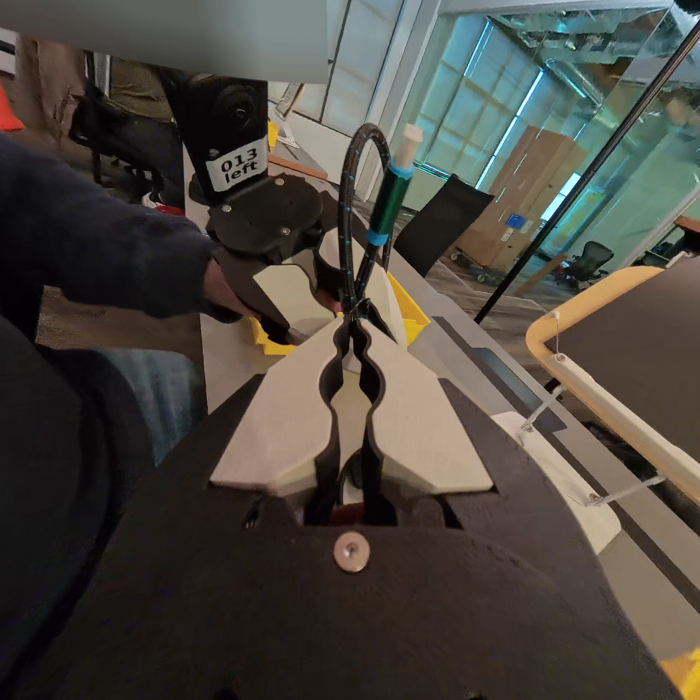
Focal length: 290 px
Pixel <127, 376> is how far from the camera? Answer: Approximately 34.9 centimeters
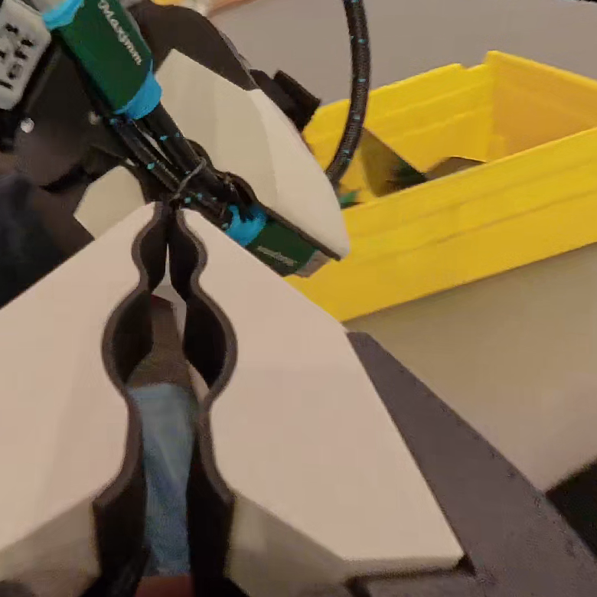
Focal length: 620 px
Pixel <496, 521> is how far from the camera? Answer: Approximately 7.5 centimeters
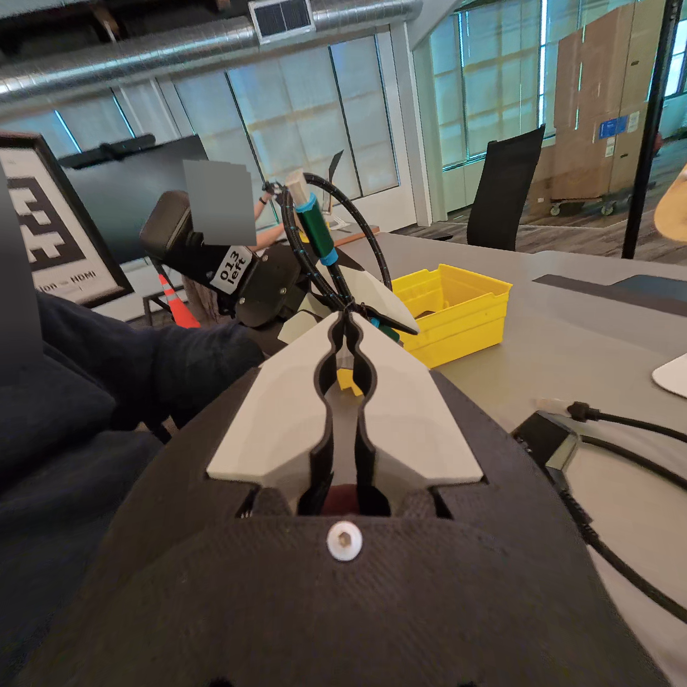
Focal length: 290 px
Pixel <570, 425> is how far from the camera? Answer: Approximately 32.5 centimeters
